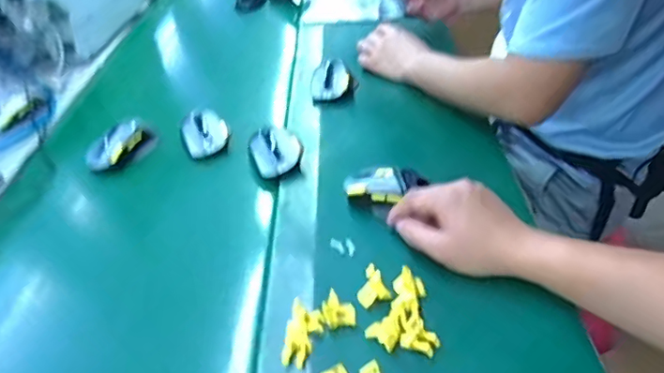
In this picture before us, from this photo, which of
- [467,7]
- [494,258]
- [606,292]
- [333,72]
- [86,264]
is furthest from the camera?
[467,7]

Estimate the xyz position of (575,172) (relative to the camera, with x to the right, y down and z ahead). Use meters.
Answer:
(0.369, -0.021, 0.812)

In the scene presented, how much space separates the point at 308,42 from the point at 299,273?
0.597 m

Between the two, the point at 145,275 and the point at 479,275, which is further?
the point at 145,275

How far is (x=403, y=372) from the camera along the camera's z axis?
0.465 m

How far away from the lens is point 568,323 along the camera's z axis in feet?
1.580

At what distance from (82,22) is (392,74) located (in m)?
0.598

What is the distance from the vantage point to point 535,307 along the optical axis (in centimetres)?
49.5

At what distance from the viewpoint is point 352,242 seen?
59.2 cm

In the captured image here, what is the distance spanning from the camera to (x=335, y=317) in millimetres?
503

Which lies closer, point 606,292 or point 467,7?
point 606,292

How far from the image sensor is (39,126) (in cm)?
85.1

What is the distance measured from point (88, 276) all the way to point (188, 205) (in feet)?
0.544

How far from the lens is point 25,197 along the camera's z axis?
0.737m

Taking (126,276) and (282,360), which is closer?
(282,360)

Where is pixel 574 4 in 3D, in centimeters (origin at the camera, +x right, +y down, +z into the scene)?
(29.0, -21.8, 64.0)

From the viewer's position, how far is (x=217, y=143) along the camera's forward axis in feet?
2.492

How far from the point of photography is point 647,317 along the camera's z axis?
433 mm

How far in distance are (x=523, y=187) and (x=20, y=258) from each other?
28.63 inches

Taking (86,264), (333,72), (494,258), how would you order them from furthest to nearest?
(333,72) → (86,264) → (494,258)

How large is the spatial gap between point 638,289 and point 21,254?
2.342 feet

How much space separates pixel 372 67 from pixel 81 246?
527mm

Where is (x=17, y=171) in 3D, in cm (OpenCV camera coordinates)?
(-44.8, -2.1, 76.2)
